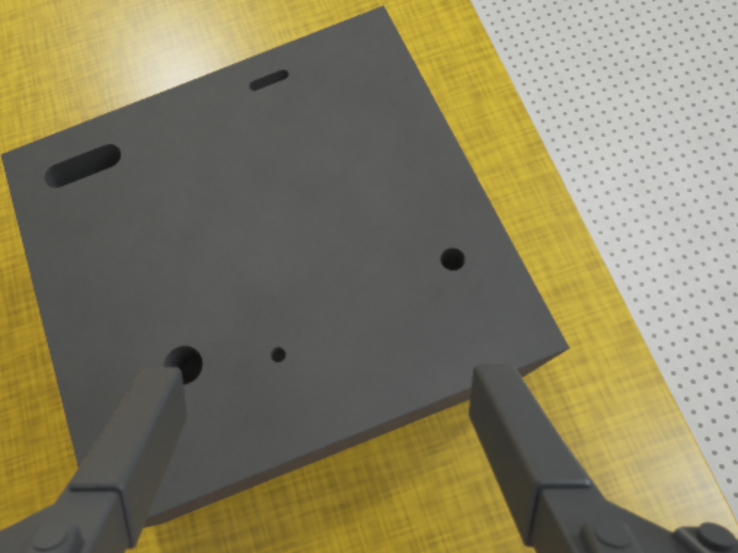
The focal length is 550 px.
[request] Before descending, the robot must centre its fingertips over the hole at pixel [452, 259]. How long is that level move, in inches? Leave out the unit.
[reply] 3.5
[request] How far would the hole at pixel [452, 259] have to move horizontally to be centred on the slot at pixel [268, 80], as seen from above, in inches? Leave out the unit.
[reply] 5.2
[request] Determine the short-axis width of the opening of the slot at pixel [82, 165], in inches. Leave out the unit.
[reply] 0.6
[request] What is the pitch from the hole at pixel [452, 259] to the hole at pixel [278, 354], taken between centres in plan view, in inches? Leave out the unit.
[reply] 3.5
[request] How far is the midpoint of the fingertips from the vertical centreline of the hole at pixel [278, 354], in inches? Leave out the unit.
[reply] 1.7
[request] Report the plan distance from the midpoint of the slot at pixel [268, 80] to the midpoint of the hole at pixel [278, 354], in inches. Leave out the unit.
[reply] 5.7
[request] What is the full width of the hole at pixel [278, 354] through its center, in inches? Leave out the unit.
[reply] 0.3
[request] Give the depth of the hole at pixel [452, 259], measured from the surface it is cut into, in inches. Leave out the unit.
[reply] 0.7
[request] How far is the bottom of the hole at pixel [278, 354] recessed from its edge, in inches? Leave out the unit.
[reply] 0.2
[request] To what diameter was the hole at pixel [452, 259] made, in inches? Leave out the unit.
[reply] 0.4
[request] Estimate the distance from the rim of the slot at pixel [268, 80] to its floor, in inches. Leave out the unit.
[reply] 0.2
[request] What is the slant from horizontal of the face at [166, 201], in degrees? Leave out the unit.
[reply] 0
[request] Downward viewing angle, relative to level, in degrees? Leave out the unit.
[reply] 70
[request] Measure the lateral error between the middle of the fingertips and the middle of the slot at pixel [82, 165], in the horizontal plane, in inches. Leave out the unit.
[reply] 7.3
